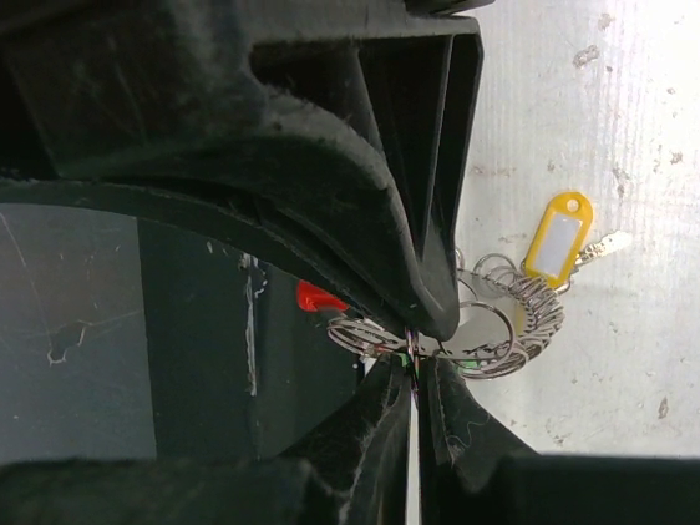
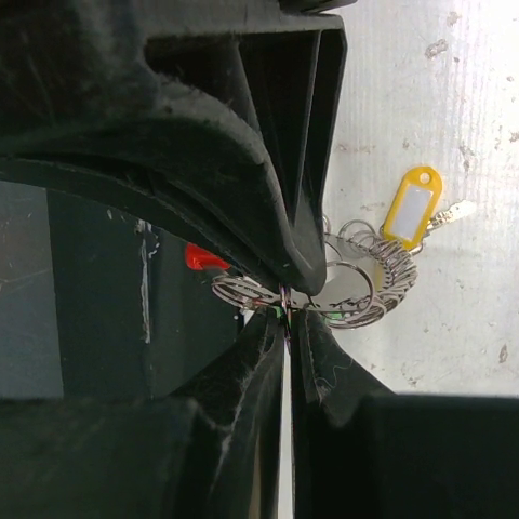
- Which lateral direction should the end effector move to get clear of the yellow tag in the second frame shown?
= left
